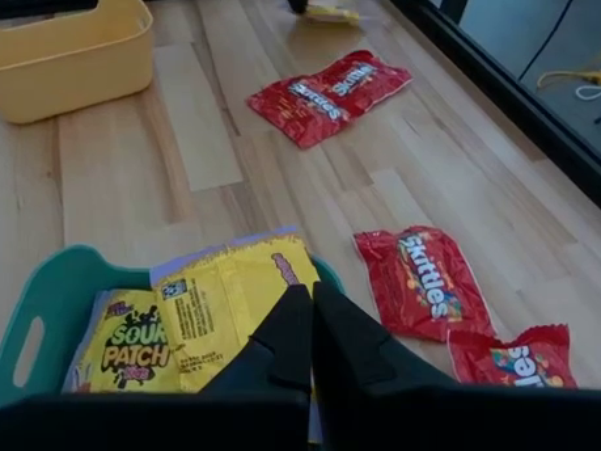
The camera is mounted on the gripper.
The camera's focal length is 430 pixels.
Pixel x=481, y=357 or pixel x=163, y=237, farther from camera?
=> Pixel x=163, y=237
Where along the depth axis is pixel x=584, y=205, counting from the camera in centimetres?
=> 34.5 cm
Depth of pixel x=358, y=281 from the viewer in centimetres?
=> 28.2 cm
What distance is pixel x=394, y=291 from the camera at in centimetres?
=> 27.2 cm
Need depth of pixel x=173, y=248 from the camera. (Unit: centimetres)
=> 28.2 cm
